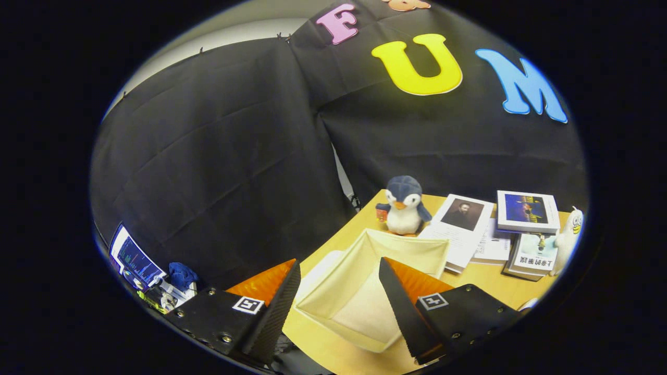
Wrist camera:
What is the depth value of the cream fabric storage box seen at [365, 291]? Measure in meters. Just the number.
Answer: 0.359
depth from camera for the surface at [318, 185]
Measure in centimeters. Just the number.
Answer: 100.4
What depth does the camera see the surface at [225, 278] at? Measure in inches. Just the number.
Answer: 26.3
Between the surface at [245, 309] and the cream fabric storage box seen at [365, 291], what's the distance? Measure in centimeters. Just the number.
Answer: 38.8
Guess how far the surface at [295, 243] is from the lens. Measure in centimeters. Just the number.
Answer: 95.8
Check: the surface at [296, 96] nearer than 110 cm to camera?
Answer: yes
